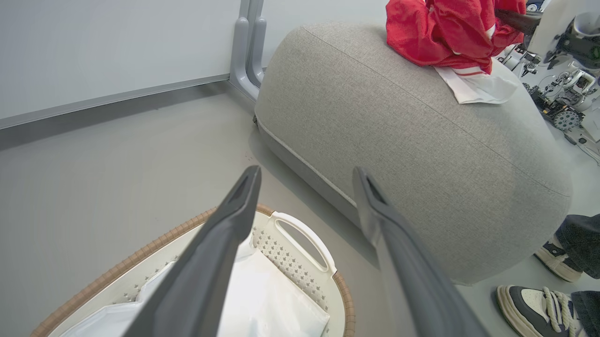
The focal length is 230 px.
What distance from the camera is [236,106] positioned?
0.699 metres

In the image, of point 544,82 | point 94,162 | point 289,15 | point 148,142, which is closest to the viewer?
point 94,162

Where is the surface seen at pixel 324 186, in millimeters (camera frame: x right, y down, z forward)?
(49, 52, 471)

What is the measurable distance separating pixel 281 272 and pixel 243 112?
1.603ft

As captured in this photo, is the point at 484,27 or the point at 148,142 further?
the point at 148,142

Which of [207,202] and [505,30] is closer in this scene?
[505,30]

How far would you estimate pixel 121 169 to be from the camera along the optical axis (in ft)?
1.465

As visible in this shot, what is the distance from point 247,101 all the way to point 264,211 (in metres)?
0.509

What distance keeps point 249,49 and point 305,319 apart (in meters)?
0.679

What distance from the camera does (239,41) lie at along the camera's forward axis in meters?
0.615

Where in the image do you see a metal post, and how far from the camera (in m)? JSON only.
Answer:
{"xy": [252, 53], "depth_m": 0.683}

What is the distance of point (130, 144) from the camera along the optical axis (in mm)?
491

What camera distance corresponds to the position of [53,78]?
0.372 m

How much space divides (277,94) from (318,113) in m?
0.096

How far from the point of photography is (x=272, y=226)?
13.06 inches

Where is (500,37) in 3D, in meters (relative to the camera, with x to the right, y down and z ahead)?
(0.276, -0.172, 0.304)

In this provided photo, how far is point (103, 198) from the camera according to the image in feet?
1.309

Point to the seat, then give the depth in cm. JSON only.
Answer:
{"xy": [398, 141], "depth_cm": 34.2}

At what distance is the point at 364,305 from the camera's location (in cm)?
42.6
